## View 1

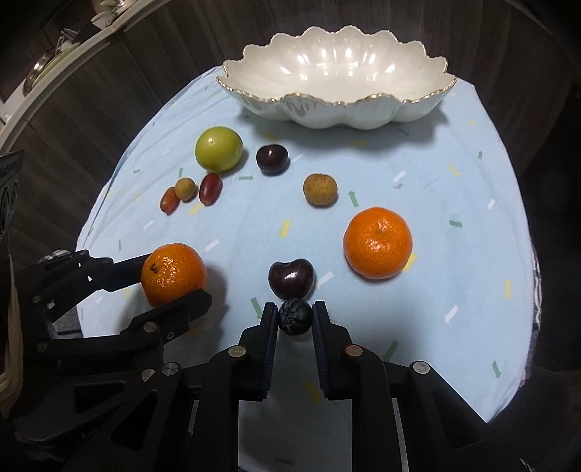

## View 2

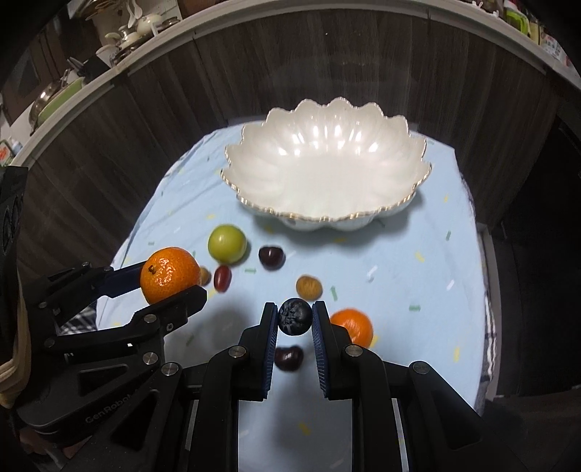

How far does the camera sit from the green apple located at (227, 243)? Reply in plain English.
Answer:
Estimated at 25.0 cm.
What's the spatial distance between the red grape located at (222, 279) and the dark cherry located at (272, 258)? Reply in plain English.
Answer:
About 6.4 cm apart.
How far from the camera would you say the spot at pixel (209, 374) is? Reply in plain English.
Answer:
6.5 cm from the camera.
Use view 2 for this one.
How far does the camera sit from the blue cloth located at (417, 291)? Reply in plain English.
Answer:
I'd estimate 21.6 cm.
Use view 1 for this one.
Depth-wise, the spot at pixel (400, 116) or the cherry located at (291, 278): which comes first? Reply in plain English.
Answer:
That would be the cherry located at (291, 278).
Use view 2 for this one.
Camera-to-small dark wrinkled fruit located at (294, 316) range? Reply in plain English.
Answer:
About 11.5 cm from the camera.
